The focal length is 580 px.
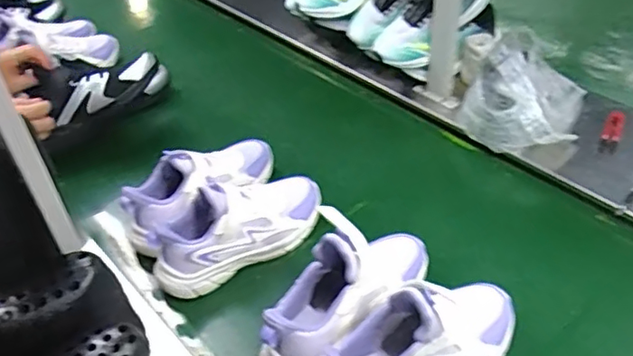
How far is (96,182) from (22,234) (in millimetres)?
405

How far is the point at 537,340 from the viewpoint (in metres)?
0.700

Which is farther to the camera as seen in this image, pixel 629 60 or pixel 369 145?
pixel 629 60

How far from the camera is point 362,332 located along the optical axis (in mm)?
624

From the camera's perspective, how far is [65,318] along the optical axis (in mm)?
559

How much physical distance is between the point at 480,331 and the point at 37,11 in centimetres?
121.7

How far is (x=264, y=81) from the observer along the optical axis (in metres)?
1.153

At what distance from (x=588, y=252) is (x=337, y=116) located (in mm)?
502

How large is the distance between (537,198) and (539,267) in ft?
0.417

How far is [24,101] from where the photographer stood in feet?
2.821

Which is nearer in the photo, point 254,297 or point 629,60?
point 254,297

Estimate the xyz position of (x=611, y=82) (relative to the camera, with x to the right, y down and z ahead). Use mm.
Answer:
(1133, -366, 2237)

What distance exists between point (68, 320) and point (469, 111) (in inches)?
25.73

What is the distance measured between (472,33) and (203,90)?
0.502 metres

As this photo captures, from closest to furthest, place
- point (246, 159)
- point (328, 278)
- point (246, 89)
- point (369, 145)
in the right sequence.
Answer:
point (328, 278) → point (246, 159) → point (369, 145) → point (246, 89)

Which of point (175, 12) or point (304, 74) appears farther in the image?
point (175, 12)

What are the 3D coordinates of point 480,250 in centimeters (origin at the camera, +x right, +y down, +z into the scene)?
(22.8, 10.1, 80.9)

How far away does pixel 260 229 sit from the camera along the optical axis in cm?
78.0

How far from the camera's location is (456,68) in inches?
40.94

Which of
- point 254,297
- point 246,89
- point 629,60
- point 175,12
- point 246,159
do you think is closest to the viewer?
point 254,297

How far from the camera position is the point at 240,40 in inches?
48.53

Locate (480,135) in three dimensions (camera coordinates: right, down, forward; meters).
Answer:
(0.259, -0.068, 0.920)

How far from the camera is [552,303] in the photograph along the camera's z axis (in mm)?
737
